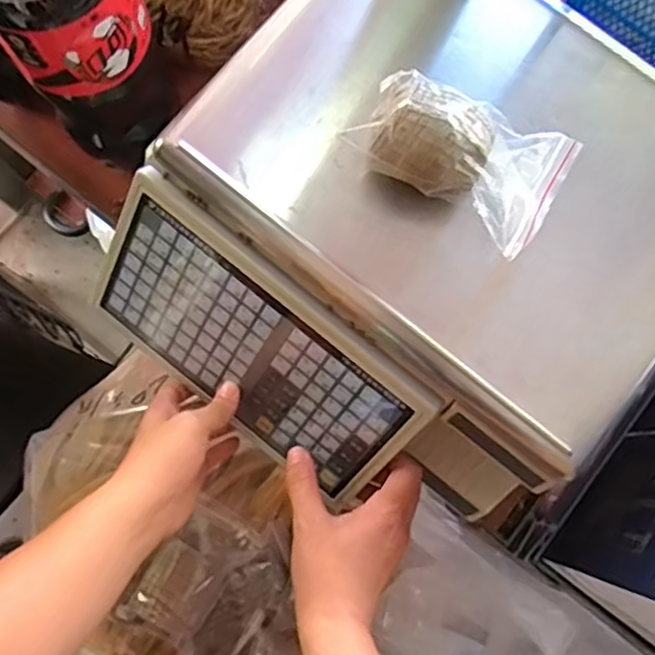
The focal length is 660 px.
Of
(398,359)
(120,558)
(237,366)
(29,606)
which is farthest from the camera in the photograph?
(237,366)

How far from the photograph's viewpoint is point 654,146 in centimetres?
45.8

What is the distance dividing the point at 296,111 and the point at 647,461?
0.364 m

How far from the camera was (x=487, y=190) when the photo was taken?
15.69 inches

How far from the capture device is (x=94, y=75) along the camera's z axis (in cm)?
47.1

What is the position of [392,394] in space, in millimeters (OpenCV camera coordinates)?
(44, 45, 448)

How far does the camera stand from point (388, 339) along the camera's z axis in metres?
0.451

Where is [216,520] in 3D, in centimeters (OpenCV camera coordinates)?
(-11.0, 19.1, 65.6)

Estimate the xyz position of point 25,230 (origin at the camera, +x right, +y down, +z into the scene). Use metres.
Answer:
(-0.547, -0.176, 1.197)

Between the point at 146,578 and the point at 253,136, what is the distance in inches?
15.39

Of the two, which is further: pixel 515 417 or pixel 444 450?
pixel 444 450

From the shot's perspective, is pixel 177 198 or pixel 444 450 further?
pixel 444 450

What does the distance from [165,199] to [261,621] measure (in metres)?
0.386

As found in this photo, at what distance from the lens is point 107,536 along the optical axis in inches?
15.42

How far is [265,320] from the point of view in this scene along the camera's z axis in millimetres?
468

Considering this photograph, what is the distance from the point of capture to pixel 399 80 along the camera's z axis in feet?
1.407

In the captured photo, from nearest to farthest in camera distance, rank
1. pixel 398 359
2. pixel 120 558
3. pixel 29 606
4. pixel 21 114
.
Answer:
pixel 29 606 < pixel 120 558 < pixel 398 359 < pixel 21 114

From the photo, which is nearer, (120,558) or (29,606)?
(29,606)

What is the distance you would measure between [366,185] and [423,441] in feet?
0.682

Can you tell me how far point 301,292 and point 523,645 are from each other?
481 millimetres

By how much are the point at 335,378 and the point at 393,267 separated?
8.7 cm

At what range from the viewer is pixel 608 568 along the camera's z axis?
0.441 meters

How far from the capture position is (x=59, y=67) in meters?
0.459
